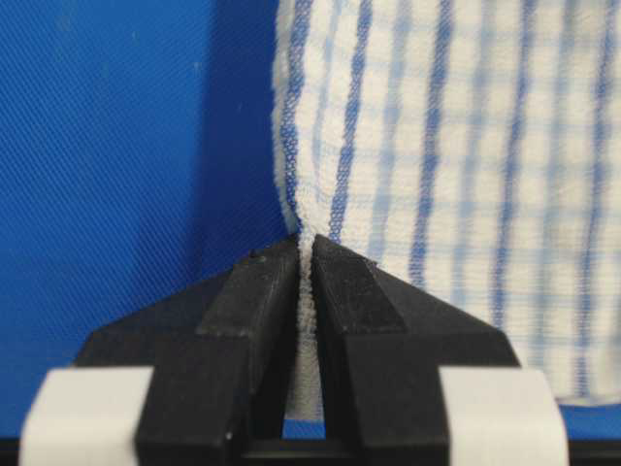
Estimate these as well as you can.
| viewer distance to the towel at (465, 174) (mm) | 185 |
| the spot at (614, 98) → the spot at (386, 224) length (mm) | 81 |
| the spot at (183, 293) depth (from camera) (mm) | 112 |
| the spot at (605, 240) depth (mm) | 186 |
